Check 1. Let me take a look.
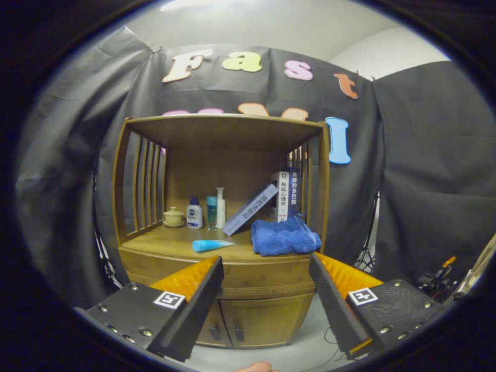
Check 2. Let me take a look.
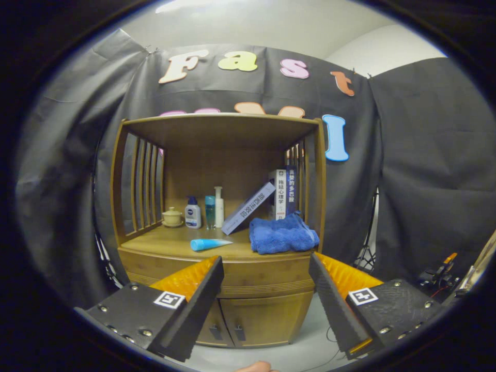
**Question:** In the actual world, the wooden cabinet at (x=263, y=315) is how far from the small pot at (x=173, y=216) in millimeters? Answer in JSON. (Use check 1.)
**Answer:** {"answer_mm": 509}

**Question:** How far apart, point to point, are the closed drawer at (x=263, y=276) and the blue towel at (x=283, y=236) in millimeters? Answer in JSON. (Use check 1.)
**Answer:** {"answer_mm": 127}

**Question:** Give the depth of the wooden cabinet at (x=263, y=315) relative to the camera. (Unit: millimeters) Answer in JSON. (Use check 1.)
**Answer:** {"answer_mm": 378}

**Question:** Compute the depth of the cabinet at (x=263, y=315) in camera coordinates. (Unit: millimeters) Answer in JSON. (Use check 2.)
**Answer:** {"answer_mm": 382}

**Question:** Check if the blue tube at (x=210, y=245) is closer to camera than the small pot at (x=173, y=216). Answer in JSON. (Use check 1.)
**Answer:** {"answer": true}

